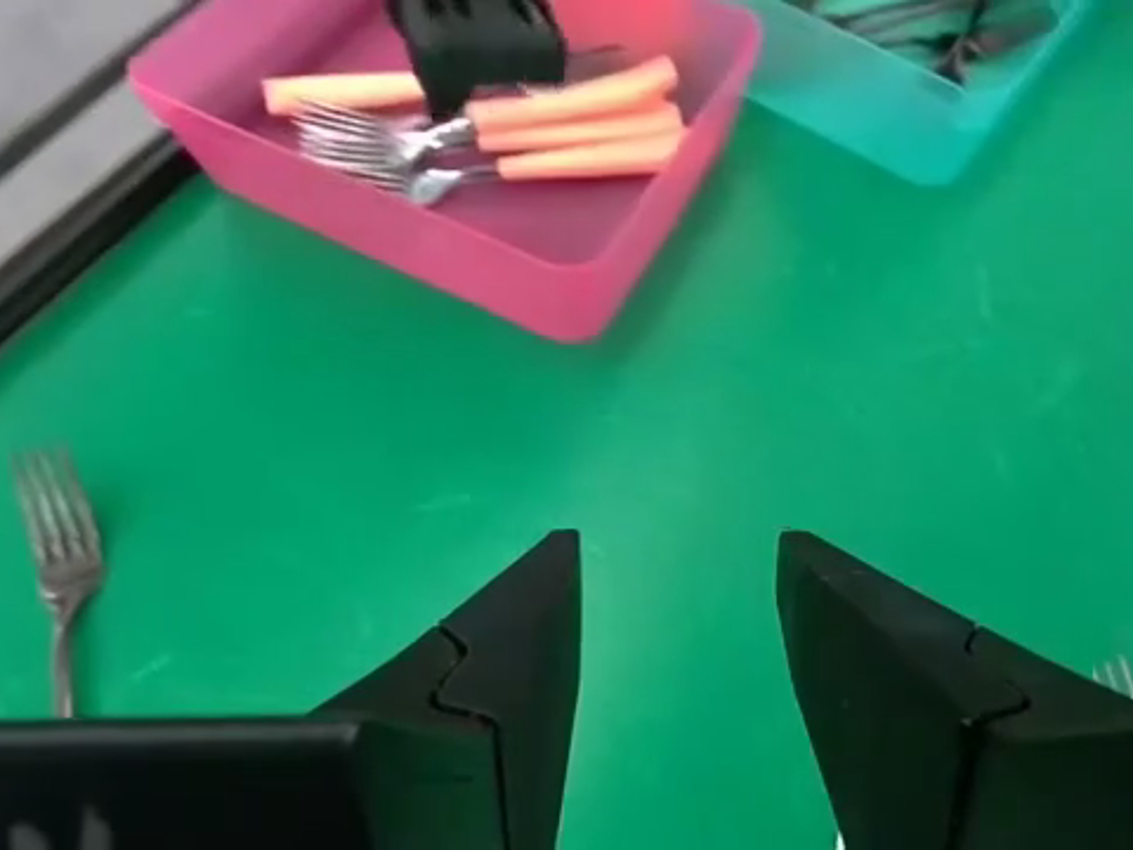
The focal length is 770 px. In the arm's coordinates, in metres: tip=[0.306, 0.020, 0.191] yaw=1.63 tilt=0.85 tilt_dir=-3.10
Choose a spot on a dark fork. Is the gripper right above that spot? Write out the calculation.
Dark fork: at (53, 499)
Going straight down, the gripper lands at: (632, 742)
Gap right in the picture ~ -0.246 m
Gap up in the picture ~ 0.095 m
Picture right, in the arm's axes = (cos(yaw), sin(yaw)) = (cos(1.63), sin(1.63)) = (-0.059, 0.998)
Picture up, in the arm's axes = (-sin(yaw), cos(yaw)) = (-0.998, -0.059)
Move = gap right * picture right + gap up * picture up = -0.246 * (-0.059, 0.998) + 0.095 * (-0.998, -0.059) = (-0.080, -0.251) m
Target = tip + move = (0.306, 0.020) + (-0.080, -0.251) = (0.226, -0.231) m
Length of the move = sqrt((-0.080)**2 + (-0.251)**2) = 0.263 m
Lined up (within 0.02 m)? 0.263 >= 0.02, so no
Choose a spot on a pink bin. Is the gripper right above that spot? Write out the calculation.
Pink bin: at (579, 223)
Going straight down, the gripper lands at: (632, 742)
Gap right in the picture ~ -0.024 m
Gap up in the picture ~ 0.251 m
Picture right, in the arm's axes = (cos(yaw), sin(yaw)) = (cos(1.63), sin(1.63)) = (-0.059, 0.998)
Picture up, in the arm's axes = (-sin(yaw), cos(yaw)) = (-0.998, -0.059)
Move = gap right * picture right + gap up * picture up = -0.024 * (-0.059, 0.998) + 0.251 * (-0.998, -0.059) = (-0.249, -0.039) m
Target = tip + move = (0.306, 0.020) + (-0.249, -0.039) = (0.057, -0.019) m
Length of the move = sqrt((-0.249)**2 + (-0.039)**2) = 0.252 m
Lined up (within 0.02 m)? 0.252 >= 0.02, so no
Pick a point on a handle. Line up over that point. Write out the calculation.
Handle: at (614, 93)
Going straight down, the gripper lands at: (632, 742)
Gap right in the picture ~ -0.005 m
Gap up in the picture ~ 0.319 m
Picture right, in the arm's axes = (cos(yaw), sin(yaw)) = (cos(1.63), sin(1.63)) = (-0.059, 0.998)
Picture up, in the arm's axes = (-sin(yaw), cos(yaw)) = (-0.998, -0.059)
Move = gap right * picture right + gap up * picture up = -0.005 * (-0.059, 0.998) + 0.319 * (-0.998, -0.059) = (-0.318, -0.024) m
Target = tip + move = (0.306, 0.020) + (-0.318, -0.024) = (-0.012, -0.004) m
Length of the move = sqrt((-0.318)**2 + (-0.024)**2) = 0.319 m
Lined up before moving (within 0.02 m)? 0.319 >= 0.02, so no
